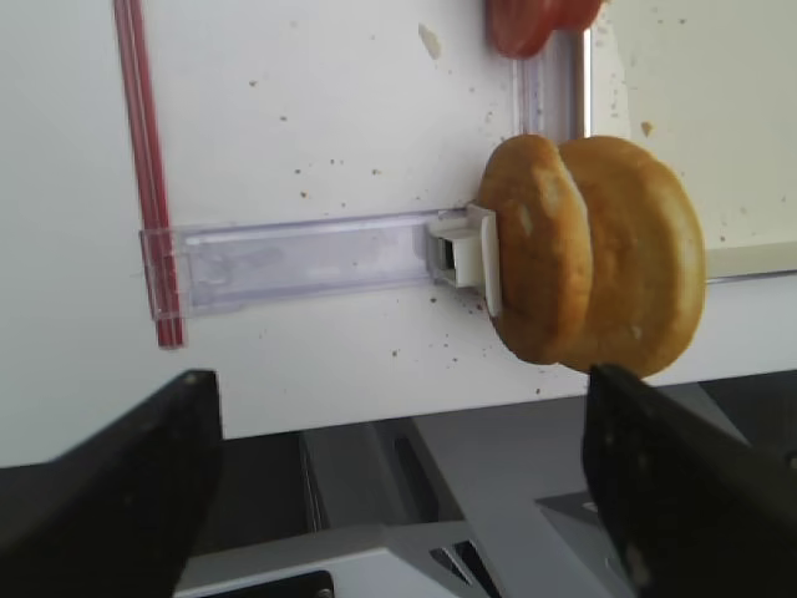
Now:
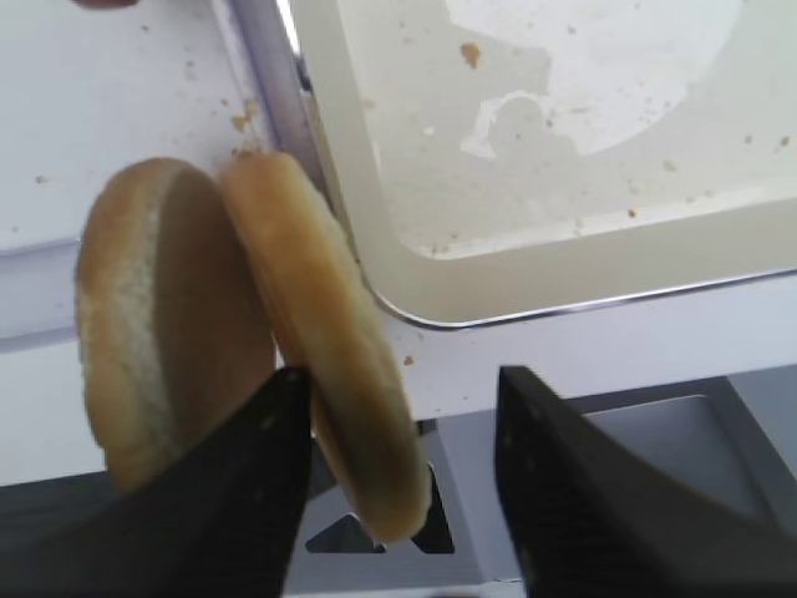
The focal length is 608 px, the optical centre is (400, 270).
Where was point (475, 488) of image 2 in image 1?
[513, 571]
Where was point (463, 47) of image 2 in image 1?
[643, 123]
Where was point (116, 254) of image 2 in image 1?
[555, 155]
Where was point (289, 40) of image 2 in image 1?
[585, 92]
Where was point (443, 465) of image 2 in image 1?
[481, 550]
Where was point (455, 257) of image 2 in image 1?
hidden
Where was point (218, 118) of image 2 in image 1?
[497, 146]
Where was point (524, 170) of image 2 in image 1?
hidden
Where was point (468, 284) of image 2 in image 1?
hidden
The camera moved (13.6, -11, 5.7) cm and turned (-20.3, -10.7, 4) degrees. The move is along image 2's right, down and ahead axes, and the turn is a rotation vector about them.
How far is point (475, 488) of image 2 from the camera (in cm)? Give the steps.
Same point in image 1: (513, 571)
Lens distortion: small
Without the rotation = (513, 571) rotated by (20.3, 10.7, -4) degrees = (632, 331)
Shift in x = 632 - 475 = 157 px
Pixels from centre = 632 - 400 = 232 px
Depth = (focal length * move right - pixels from centre * move ahead) / shift = (608 * 13.6 - 232 * 5.7) / 157 = (8268.8 - 1322.4) / 157 = 6946.4 / 157 = 44.2 cm
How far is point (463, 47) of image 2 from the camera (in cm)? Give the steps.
Same point in image 1: (643, 123)
Lens distortion: small
Without the rotation = (643, 123) rotated by (20.3, 10.7, -4) degrees = (829, -202)
Shift in x = 829 - 463 = 366 px
Pixels from centre = 829 - 400 = 429 px
Depth = (focal length * move right - pixels from centre * move ahead) / shift = (608 * 13.6 - 429 * 5.7) / 366 = (8268.8 - 2445.3) / 366 = 5823.5 / 366 = 15.9 cm
